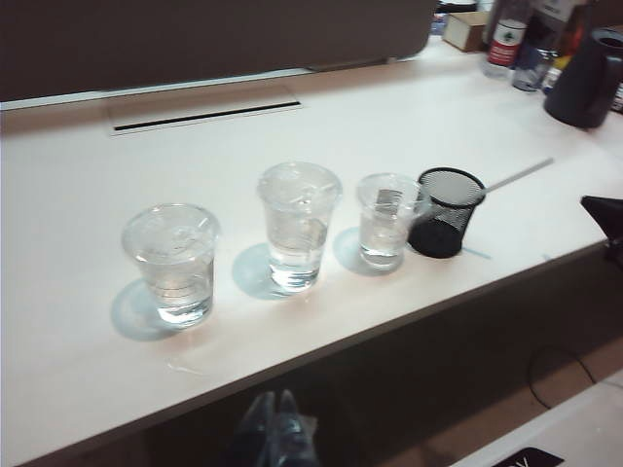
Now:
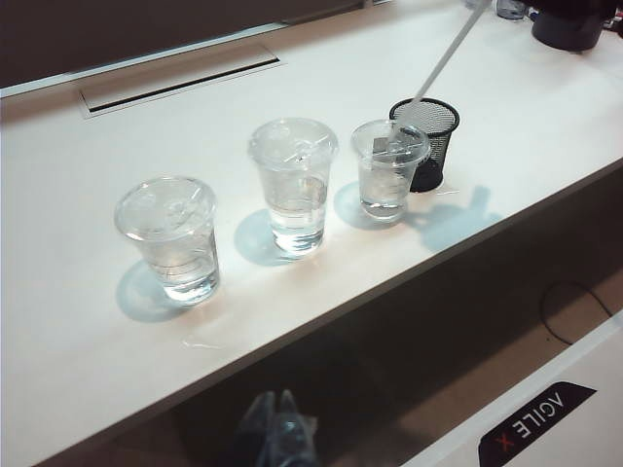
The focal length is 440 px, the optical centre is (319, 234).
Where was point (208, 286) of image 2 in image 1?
[200, 312]
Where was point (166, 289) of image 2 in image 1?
[160, 310]
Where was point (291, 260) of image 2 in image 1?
[284, 295]
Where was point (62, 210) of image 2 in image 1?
[73, 220]
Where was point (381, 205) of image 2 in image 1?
[378, 253]
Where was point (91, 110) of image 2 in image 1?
[115, 128]
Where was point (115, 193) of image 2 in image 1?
[126, 210]
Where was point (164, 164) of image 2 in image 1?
[176, 188]
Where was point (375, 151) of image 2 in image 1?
[378, 202]
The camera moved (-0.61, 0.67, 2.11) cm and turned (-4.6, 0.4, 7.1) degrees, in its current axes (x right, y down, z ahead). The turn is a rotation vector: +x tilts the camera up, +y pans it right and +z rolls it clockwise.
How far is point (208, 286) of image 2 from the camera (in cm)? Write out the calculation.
Match in image 1: (200, 312)
Lens distortion: small
With the camera's turn undone = (200, 312) rotated by (4.6, -0.4, -7.1) degrees = (206, 290)
Disparity in y = 290 - 286 = 4 px, too small to triangulate
Estimated depth ~ 50.0 cm
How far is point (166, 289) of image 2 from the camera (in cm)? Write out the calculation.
Match in image 1: (160, 310)
Lens distortion: small
With the camera's turn undone = (160, 310) rotated by (4.6, -0.4, -7.1) degrees = (167, 293)
Disparity in y = 293 - 289 = 4 px, too small to triangulate
Estimated depth ~ 48.8 cm
